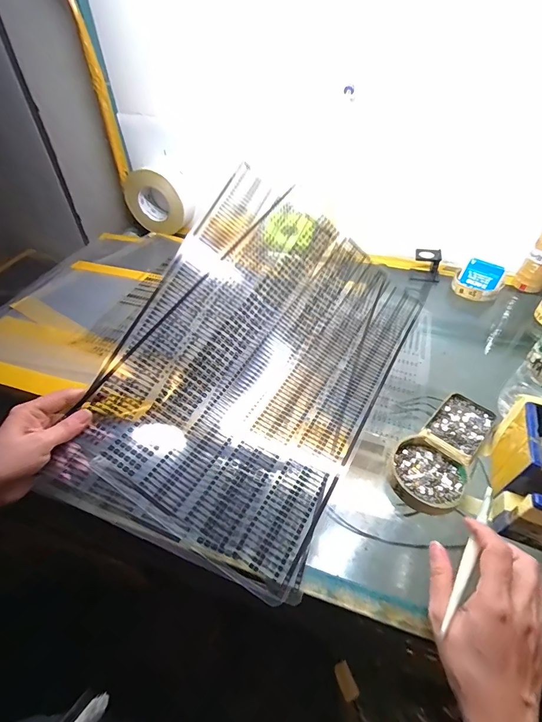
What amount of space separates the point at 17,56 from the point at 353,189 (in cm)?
77.5

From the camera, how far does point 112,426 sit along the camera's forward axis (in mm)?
400

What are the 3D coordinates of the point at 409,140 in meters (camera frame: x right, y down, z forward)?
(0.291, -0.465, 0.739)

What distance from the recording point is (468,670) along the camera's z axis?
0.834ft

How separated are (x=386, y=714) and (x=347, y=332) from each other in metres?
0.950

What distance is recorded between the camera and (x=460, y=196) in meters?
0.755

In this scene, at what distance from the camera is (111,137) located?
719 millimetres

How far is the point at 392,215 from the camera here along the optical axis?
79.8cm

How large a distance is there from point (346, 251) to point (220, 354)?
27.7cm

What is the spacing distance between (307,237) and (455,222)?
438 millimetres

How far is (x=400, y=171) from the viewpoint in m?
0.767

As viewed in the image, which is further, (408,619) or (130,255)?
(130,255)

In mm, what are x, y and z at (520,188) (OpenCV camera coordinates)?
(495, -342, 695)

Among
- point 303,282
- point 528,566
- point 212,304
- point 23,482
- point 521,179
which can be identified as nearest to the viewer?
point 528,566

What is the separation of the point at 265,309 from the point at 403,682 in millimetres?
986

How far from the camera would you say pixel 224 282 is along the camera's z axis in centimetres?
47.4

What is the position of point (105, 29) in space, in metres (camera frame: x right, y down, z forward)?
(-0.306, -0.614, 0.649)

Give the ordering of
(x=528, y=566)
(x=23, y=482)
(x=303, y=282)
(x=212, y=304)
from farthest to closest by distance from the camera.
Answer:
(x=303, y=282), (x=212, y=304), (x=23, y=482), (x=528, y=566)

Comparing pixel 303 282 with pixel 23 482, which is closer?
pixel 23 482

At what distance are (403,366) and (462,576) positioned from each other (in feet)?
0.943

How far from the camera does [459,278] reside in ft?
2.141

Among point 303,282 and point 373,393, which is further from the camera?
point 303,282

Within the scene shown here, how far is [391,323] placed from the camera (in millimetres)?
565
